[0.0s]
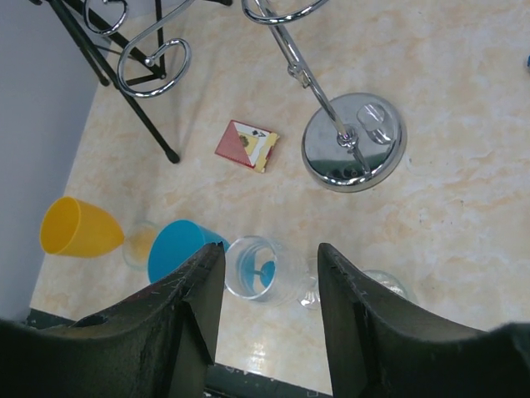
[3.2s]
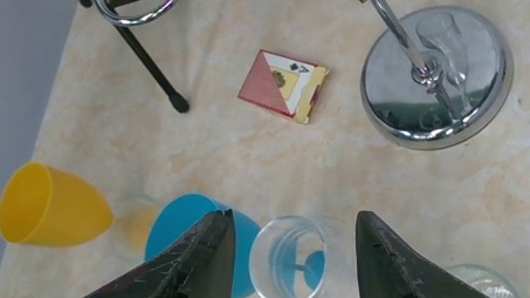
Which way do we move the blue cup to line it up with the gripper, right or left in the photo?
right
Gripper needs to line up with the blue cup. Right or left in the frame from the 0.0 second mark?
left
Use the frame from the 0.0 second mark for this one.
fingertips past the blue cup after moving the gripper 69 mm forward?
Nope.
